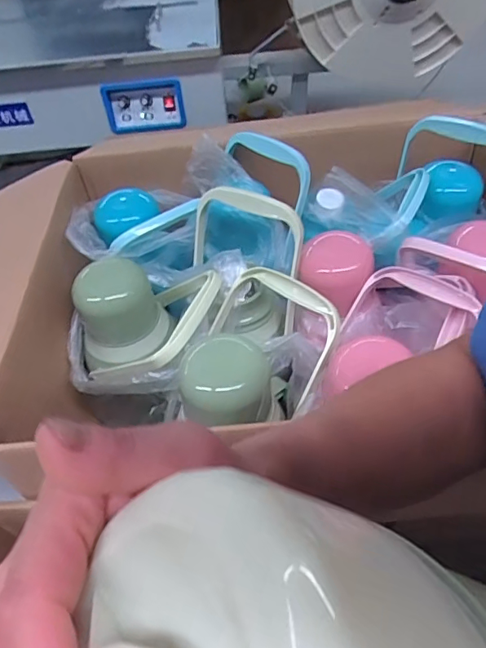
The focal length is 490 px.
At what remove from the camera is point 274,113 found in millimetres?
1801

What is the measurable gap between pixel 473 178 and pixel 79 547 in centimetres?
76.5

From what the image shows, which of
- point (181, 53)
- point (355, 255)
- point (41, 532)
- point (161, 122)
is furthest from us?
point (161, 122)

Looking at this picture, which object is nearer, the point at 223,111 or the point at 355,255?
the point at 355,255

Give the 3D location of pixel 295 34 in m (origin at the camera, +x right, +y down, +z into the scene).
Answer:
(0.143, -0.784, 1.327)

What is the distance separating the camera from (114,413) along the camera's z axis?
78.8 centimetres

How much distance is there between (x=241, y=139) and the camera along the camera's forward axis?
0.749 metres

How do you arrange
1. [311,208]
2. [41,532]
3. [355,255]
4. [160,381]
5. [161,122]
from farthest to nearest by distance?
[161,122]
[311,208]
[355,255]
[160,381]
[41,532]

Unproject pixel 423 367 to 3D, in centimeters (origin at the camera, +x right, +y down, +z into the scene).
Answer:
(10.3, 2.5, 28.0)

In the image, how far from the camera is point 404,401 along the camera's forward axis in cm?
25.9

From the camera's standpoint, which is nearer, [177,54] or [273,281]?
[273,281]

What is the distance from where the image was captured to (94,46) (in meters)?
1.189

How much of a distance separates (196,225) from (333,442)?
52.0cm

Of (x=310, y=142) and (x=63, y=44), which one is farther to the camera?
(x=63, y=44)

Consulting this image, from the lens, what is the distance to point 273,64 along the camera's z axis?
56.24 inches

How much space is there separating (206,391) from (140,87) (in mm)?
839

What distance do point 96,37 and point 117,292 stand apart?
86.2 centimetres

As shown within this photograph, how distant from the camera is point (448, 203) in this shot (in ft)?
2.307

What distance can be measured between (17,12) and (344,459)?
151.8 cm

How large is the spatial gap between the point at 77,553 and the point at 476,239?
64.4 centimetres

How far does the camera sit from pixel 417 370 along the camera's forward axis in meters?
0.274

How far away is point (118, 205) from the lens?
76.2 cm

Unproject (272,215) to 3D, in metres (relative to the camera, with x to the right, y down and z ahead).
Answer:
(0.038, -0.138, 0.620)
